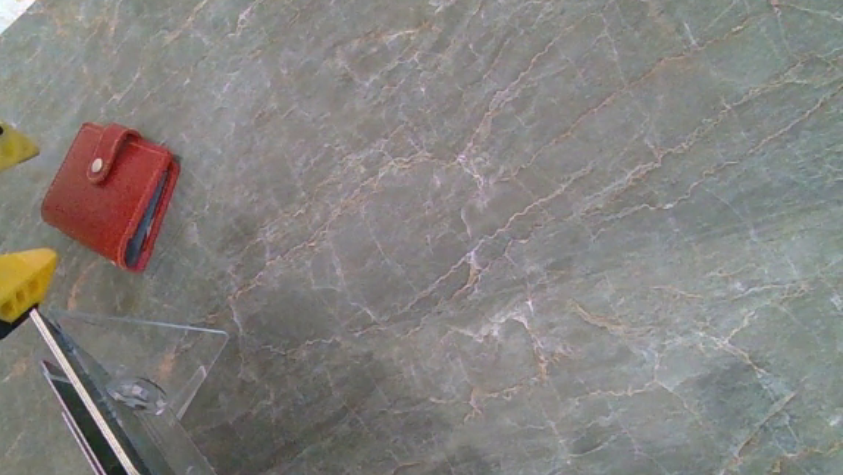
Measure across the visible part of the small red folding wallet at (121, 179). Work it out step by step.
Real size ≈ 7.6 cm
Endpoints: (87, 246), (143, 139)
Apparent size = √((143 − 87)² + (246 − 139)²) = 121 px
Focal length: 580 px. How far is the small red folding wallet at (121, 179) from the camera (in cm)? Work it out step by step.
Distance = focal length × real size / apparent size = 580 × 7.6 / 121 = 36.4 cm
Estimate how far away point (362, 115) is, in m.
0.281
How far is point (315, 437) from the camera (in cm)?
27.2
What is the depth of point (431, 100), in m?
0.261
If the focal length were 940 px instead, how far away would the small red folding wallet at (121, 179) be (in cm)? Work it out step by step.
Distance = focal length × real size / apparent size = 940 × 7.6 / 121 = 59.0 cm
